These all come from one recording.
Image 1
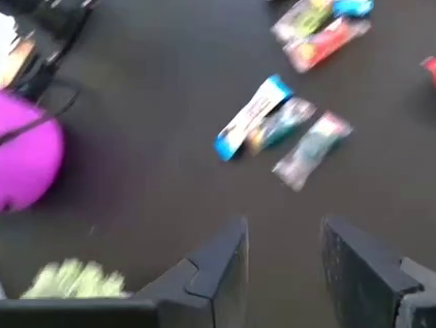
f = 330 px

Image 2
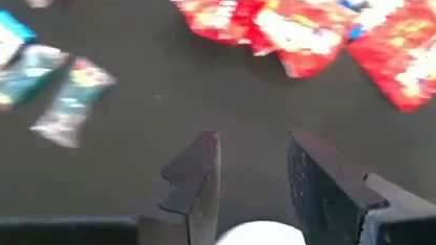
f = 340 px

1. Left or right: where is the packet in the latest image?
Left.
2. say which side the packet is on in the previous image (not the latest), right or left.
Right.
